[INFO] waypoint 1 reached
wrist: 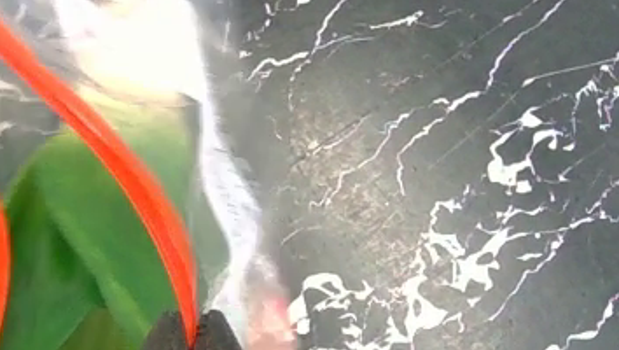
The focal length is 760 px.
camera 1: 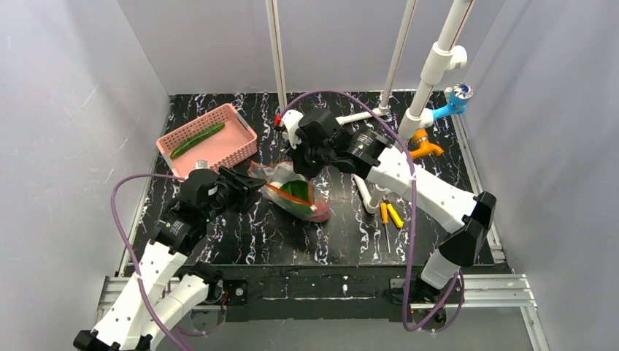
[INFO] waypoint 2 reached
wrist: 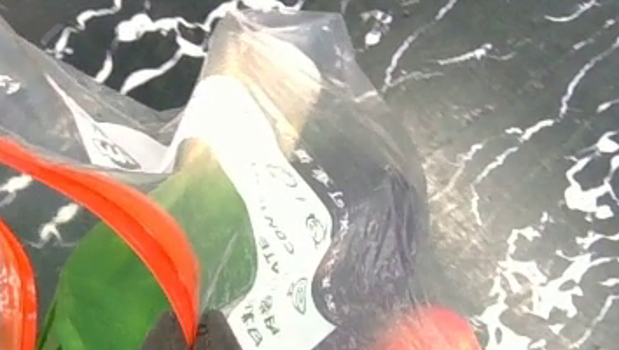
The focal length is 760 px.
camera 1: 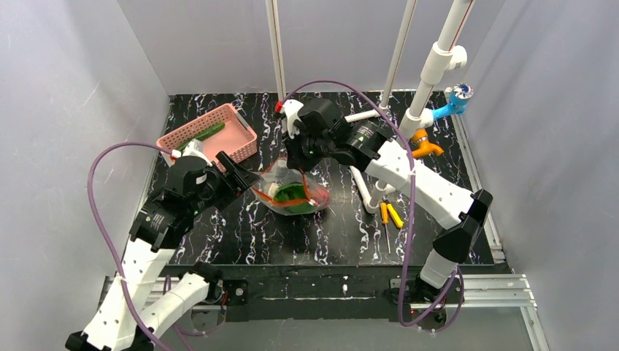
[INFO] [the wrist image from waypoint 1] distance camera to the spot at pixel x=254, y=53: 0.396m
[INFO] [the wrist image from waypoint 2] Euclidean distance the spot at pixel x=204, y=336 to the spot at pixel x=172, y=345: 0.007m
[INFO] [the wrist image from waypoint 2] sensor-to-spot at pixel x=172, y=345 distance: 0.119m
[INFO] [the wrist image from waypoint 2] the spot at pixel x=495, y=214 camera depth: 0.412m
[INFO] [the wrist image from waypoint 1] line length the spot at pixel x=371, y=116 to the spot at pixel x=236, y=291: 0.114m
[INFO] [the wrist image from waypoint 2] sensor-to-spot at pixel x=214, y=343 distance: 0.122m
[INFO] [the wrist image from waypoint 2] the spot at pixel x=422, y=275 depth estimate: 0.411m
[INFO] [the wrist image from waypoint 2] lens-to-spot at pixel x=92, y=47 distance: 0.423m
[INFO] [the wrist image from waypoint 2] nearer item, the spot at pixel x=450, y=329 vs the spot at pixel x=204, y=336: The spot at pixel x=204, y=336
